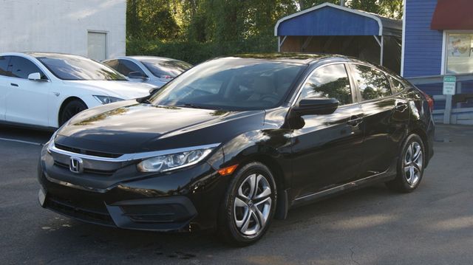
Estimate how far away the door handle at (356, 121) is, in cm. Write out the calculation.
Edge pixels: (347, 121), (363, 121)
Real size ≈ 13.9 cm
Size in the image = 363 - 347 = 16 px
Focal length ≈ 560 px
Distance = focal length × real size / size in the image = 560 × 13.9 / 16 = 486.5 cm
